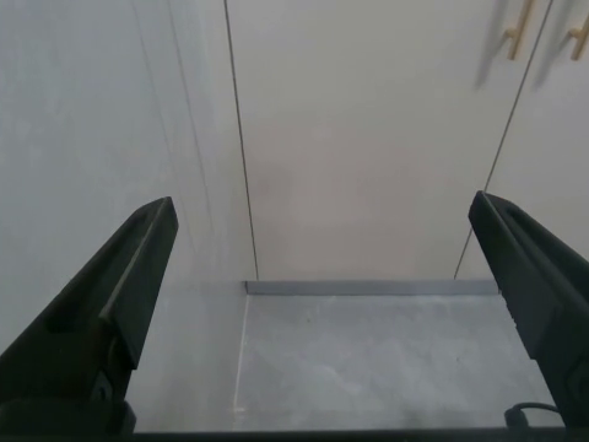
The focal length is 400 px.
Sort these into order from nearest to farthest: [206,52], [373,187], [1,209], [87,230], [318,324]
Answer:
[1,209] → [87,230] → [206,52] → [373,187] → [318,324]

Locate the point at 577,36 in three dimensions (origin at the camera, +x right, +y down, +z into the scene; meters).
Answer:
(0.355, -0.232, 0.494)

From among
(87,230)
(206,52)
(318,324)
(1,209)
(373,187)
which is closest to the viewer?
(1,209)

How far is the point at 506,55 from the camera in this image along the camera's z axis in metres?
0.51

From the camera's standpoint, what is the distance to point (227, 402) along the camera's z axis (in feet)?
2.21

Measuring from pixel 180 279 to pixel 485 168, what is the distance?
0.49 metres

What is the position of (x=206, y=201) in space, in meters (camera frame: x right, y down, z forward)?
(-0.109, -0.024, 0.500)

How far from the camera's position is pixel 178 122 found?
0.38 m

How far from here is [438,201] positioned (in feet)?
2.19

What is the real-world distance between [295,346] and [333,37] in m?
0.58

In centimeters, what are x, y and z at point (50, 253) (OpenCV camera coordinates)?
(-12.6, 1.7, 20.6)

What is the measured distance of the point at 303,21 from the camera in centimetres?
48.4

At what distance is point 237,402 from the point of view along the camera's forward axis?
72.9 cm

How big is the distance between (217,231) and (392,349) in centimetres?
46.4

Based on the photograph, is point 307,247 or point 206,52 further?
point 307,247

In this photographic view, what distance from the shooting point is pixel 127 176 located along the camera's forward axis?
284mm

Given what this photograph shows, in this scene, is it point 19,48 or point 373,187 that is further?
point 373,187

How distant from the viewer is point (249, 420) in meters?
0.70

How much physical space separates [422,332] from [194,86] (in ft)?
2.24

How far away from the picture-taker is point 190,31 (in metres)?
0.41

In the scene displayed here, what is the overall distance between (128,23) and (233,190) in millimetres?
383

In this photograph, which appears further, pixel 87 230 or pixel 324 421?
pixel 324 421

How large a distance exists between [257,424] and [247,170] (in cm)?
44.8
